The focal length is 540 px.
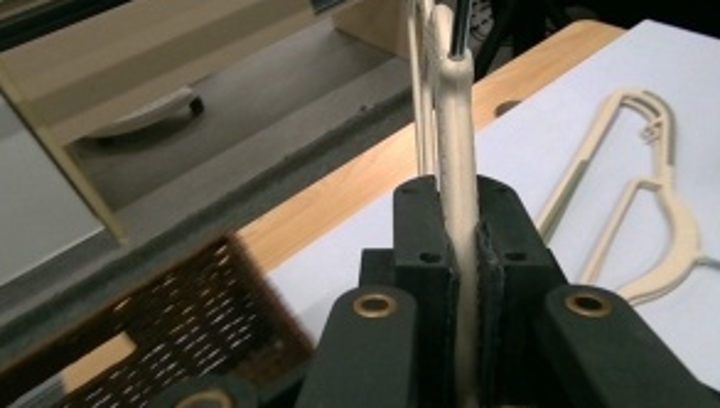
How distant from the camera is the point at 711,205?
0.452m

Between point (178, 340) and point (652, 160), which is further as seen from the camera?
point (652, 160)

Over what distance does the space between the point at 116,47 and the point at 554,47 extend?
3.509 feet

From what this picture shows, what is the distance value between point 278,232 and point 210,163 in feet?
4.046

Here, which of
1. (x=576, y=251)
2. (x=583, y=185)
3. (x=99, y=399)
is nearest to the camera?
(x=99, y=399)

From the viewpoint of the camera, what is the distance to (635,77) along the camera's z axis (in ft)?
1.992

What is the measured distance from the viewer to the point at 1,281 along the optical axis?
1.395 meters

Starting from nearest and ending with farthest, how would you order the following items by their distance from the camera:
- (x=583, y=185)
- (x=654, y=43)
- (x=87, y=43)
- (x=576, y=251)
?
(x=576, y=251)
(x=583, y=185)
(x=654, y=43)
(x=87, y=43)

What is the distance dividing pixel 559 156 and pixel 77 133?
1.251m

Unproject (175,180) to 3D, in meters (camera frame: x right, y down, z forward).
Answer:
(-0.572, -0.074, 1.702)

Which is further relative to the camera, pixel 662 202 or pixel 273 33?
pixel 273 33

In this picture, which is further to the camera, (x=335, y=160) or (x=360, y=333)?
(x=335, y=160)

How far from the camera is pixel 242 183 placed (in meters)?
1.625

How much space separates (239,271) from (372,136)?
130.1 cm

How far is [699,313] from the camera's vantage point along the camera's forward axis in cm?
38.4

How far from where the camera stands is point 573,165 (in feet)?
1.690

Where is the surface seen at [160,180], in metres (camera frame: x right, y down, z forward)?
(-0.623, -0.075, 1.719)

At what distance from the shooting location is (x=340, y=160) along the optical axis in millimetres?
1609

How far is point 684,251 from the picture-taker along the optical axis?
41.9 centimetres

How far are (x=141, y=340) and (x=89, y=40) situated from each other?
3.728 feet

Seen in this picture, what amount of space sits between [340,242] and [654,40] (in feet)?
1.590

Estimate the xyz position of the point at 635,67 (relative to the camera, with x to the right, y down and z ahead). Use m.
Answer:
(0.334, -0.166, 0.620)

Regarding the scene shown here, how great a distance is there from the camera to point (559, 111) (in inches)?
23.20
